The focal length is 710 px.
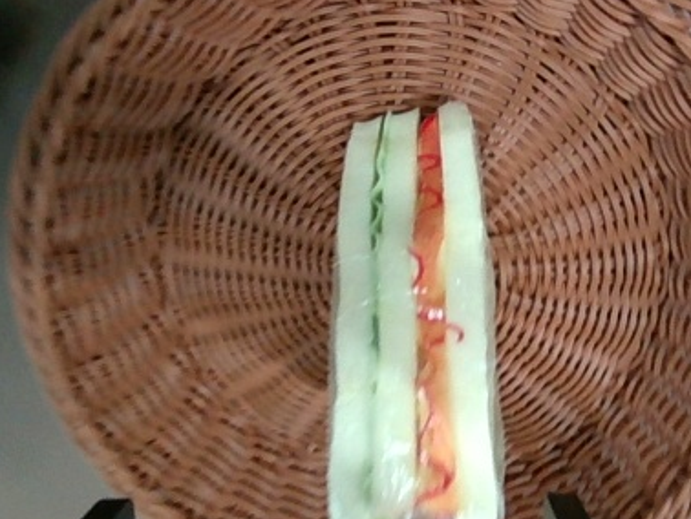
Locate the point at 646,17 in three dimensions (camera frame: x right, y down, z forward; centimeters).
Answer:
(10.1, -8.2, 22.4)

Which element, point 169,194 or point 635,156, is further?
point 169,194

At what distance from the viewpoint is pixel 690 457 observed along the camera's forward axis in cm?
26.9

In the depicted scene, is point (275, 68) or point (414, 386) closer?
point (414, 386)

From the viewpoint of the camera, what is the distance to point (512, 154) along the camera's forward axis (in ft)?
0.888

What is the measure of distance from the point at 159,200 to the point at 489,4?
15.1 centimetres

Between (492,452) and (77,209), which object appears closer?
(492,452)

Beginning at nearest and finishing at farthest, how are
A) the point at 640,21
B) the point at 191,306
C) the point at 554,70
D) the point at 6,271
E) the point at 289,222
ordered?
the point at 640,21, the point at 554,70, the point at 289,222, the point at 191,306, the point at 6,271

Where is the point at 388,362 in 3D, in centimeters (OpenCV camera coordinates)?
(1.5, 3.4, 23.8)

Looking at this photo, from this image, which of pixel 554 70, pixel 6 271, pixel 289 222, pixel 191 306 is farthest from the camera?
pixel 6 271

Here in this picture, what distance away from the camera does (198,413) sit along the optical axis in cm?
32.1

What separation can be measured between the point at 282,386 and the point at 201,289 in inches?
2.14

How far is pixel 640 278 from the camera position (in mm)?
280

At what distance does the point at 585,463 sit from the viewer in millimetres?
299

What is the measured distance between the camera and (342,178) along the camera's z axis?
10.37 inches

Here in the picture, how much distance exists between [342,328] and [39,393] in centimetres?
18.8

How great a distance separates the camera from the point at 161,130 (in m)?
0.282

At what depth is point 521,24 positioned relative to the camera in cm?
25.2

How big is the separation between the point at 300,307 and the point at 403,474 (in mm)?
91

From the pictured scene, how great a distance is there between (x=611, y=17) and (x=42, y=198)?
210 millimetres

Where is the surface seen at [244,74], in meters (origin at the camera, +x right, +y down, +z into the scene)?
(-0.038, -0.071, 0.273)

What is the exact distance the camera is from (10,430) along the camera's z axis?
373 millimetres

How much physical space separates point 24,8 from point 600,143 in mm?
235
